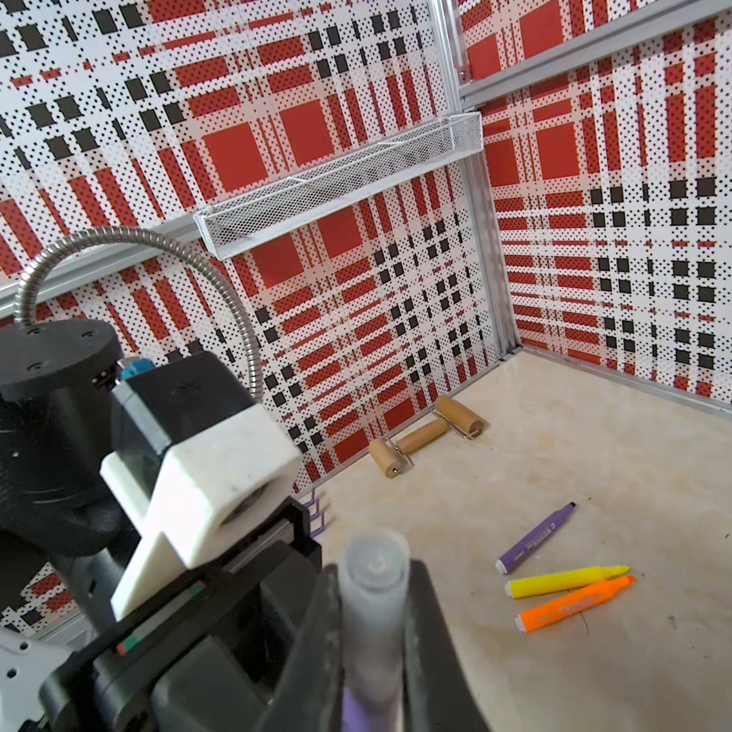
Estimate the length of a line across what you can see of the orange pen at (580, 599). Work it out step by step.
Actual span ≈ 12.4 cm
Endpoints: (517, 626), (634, 578)
Span in the image = √((634 - 517)² + (626 - 578)²) = 126 px
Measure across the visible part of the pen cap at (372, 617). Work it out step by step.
Actual span ≈ 1.1 cm
Endpoints: (342, 615), (403, 619)
Span in the image = √((403 - 342)² + (619 - 615)²) = 61 px
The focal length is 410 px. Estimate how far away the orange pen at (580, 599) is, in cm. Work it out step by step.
Distance from the camera = focal length × actual span / span in the image = 410 × 12.4 / 126 = 40.3 cm
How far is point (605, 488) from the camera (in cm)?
50.5
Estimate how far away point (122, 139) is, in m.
0.51
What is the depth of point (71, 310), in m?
0.53
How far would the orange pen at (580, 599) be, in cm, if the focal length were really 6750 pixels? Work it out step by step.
Distance from the camera = focal length × actual span / span in the image = 6750 × 12.4 / 126 = 664.3 cm
